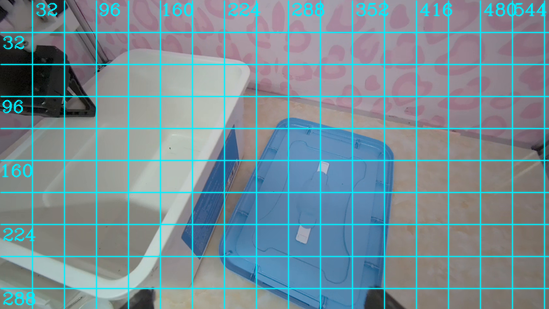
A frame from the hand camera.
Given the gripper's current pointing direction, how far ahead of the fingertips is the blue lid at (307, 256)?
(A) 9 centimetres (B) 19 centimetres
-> B
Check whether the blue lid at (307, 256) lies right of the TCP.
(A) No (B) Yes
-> B
